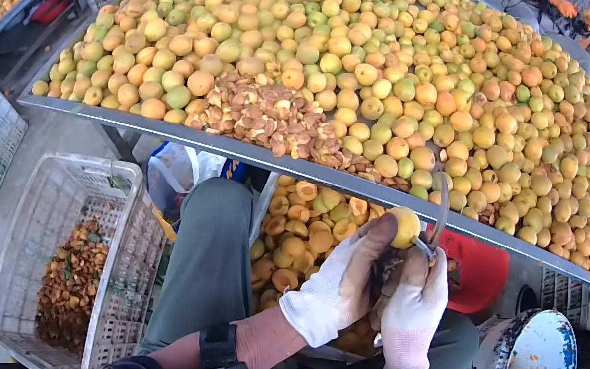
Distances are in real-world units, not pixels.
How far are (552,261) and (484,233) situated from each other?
7.28 inches

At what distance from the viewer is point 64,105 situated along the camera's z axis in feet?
1.56

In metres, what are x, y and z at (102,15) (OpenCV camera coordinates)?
(-0.459, -0.431, 0.551)

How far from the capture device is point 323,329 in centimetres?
26.2

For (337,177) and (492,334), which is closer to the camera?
(337,177)

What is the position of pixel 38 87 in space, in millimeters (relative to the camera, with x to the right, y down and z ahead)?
(-592, -248, 496)

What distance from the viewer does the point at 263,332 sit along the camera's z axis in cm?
26.2

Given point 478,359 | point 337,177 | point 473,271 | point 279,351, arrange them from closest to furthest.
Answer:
1. point 279,351
2. point 337,177
3. point 478,359
4. point 473,271

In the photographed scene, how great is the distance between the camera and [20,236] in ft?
1.81

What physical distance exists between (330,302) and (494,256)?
2.837 ft

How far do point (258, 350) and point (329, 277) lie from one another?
0.10 m

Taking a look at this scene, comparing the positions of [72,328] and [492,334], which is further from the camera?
[72,328]

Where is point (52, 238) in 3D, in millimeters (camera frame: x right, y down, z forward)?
(-718, 140, 680)

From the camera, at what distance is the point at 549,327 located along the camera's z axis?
506mm

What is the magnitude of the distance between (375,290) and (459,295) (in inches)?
27.02

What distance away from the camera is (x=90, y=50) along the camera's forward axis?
0.50 m

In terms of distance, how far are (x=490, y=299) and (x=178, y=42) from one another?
1.07 meters

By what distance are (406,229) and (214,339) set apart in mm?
215

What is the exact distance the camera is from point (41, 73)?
0.53m

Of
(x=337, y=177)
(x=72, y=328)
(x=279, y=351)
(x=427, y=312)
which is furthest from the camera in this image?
(x=72, y=328)

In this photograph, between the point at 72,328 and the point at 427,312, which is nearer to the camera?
the point at 427,312

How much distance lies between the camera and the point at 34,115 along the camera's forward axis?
3.301 ft

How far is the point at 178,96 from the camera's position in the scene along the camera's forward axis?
0.49 metres
